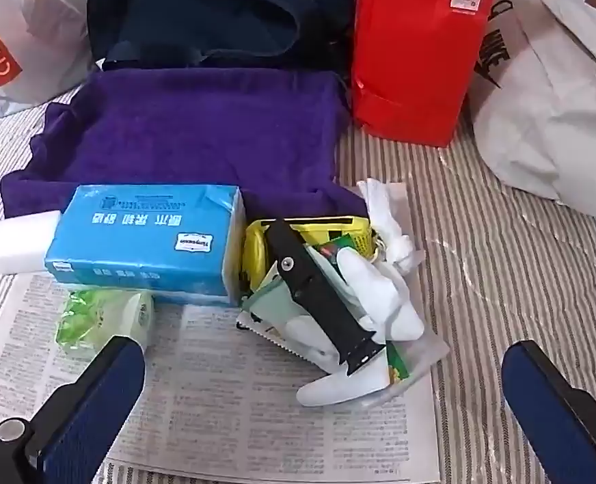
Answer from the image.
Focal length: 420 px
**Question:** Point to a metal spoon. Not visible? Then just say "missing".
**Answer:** missing

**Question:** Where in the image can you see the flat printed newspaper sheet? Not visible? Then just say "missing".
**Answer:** (247, 412)

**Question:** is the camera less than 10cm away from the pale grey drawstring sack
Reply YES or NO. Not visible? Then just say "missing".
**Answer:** NO

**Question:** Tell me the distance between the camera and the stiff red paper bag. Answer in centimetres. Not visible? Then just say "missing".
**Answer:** 31.3

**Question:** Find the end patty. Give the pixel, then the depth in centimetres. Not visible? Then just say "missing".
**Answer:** missing

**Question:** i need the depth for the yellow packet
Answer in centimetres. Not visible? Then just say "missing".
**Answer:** 34.6

